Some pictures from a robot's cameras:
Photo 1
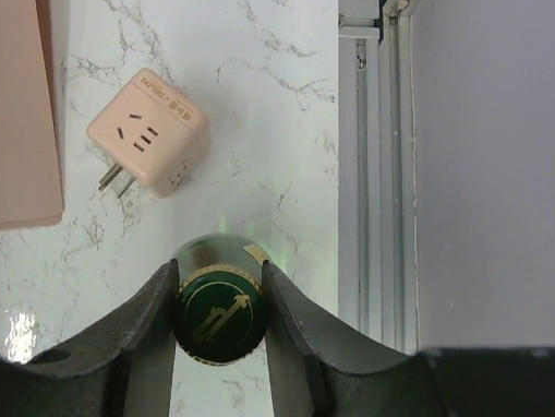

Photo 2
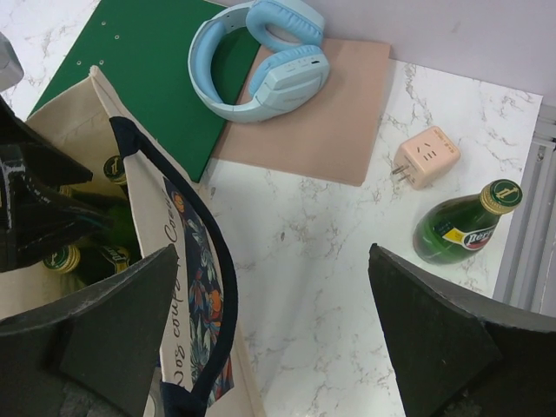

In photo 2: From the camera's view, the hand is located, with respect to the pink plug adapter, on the left.
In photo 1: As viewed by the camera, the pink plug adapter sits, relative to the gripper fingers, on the left.
